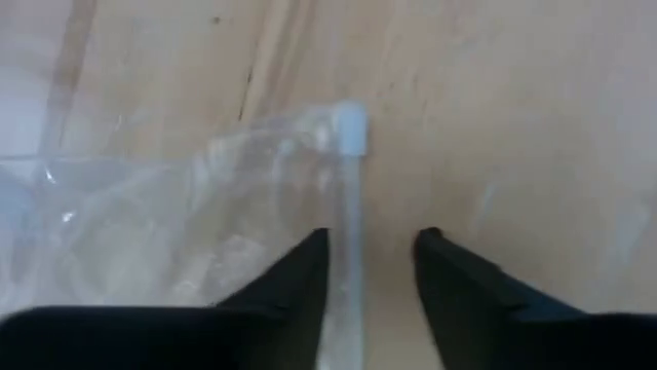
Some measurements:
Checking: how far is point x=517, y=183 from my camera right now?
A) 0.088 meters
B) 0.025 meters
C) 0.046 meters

A

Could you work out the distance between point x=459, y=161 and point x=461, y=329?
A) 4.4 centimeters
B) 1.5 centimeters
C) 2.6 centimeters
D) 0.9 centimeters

A

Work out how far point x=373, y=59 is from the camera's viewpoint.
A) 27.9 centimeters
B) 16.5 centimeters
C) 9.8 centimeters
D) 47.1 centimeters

C

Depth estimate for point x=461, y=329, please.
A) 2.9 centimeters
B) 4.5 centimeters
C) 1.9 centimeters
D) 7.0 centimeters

D

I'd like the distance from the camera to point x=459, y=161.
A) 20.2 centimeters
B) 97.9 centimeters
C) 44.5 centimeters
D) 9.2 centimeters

D

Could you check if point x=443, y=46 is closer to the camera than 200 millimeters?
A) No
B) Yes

B

